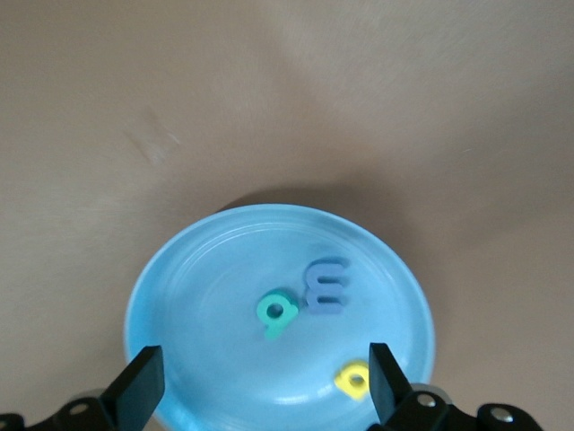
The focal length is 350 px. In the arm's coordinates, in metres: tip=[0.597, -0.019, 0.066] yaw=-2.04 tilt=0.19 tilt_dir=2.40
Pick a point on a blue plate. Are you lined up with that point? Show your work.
Blue plate: at (238, 379)
Where the gripper would land: (279, 285)
Gap right in the image ≈ -0.033 m
Gap up in the image ≈ -0.075 m
Image right, in the arm's axes = (cos(yaw), sin(yaw)) = (cos(-2.04), sin(-2.04)) = (-0.452, -0.892)
Image up, in the arm's axes = (-sin(yaw), cos(yaw)) = (0.892, -0.452)
Move = gap right × image right + gap up × image up = -0.033 × (-0.452, -0.892) + (-0.075) × (0.892, -0.452) = (-0.052, 0.063) m
New position = tip + move = (0.597, -0.019) + (-0.052, 0.063) = (0.545, 0.044) m
Length of the move = √((-0.052)² + 0.063²) = 0.082 m
Lined up (within 0.02 m)? 0.082 ≥ 0.02, so no
